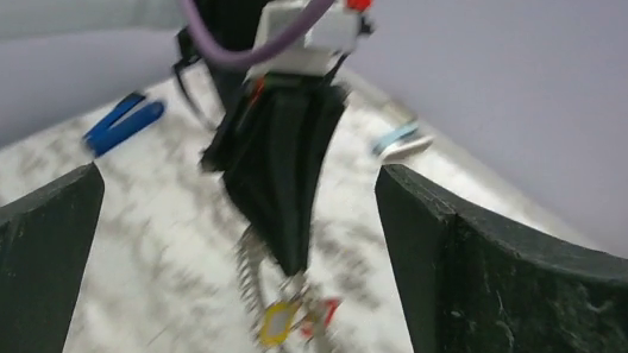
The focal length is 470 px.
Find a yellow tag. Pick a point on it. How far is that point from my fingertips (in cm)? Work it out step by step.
Where the fingertips would meet: at (237, 171), depth ≈ 14.9 cm
Yellow tag: at (276, 328), depth ≈ 31.9 cm
Ahead = object depth - fingertip depth = 31.9 - 14.9 = 17.0 cm
Right of the fingertips ≈ 1.9 cm
Down from the fingertips ≈ 12.9 cm
Distance = √(ahead² + right² + down²) = √(17.0² + 1.9² + 12.9²) = 21.4 cm
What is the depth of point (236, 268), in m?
0.636
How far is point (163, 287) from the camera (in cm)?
60.5
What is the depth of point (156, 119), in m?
0.818
